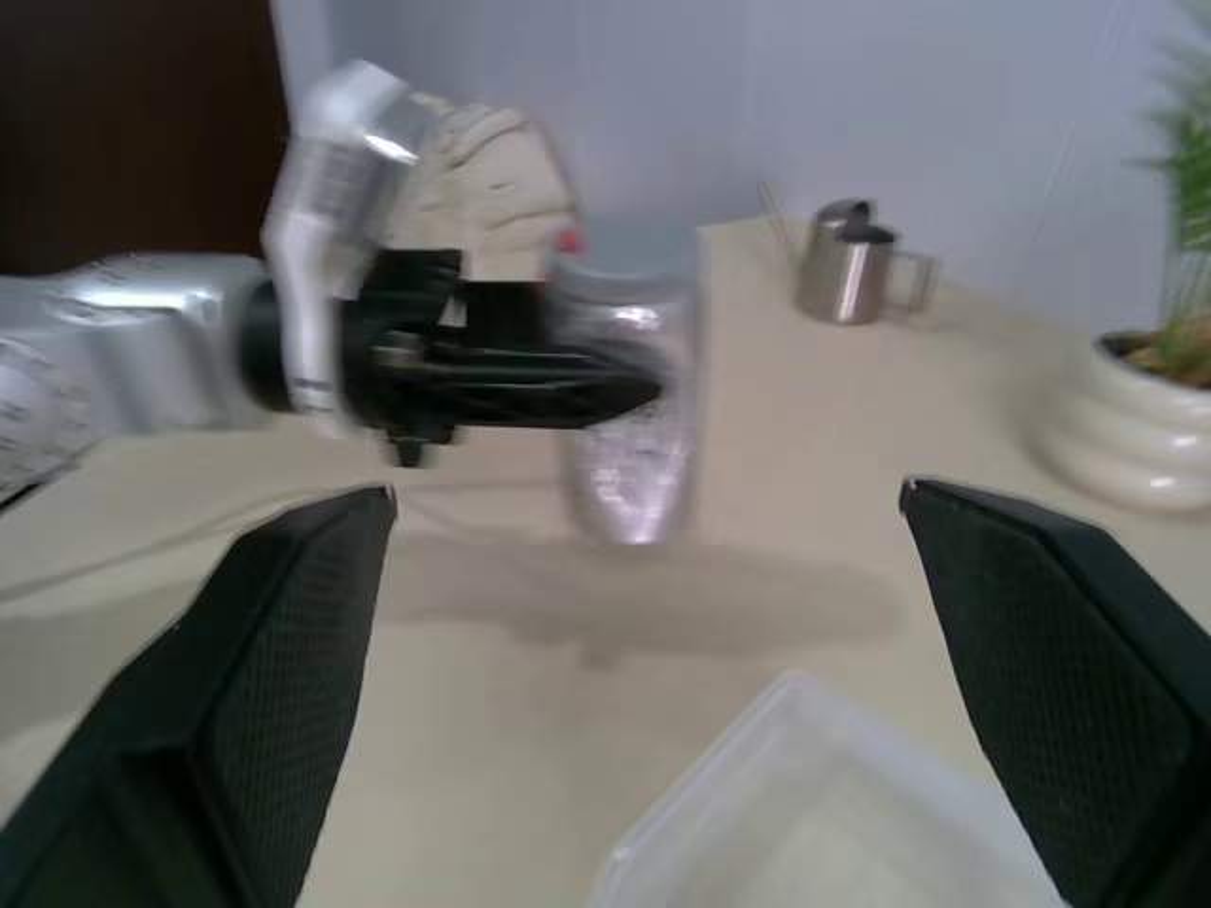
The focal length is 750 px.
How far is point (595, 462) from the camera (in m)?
0.264
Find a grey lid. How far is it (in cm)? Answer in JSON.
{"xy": [657, 269], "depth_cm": 22.9}
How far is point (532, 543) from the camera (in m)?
0.363
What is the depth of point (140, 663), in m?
0.062
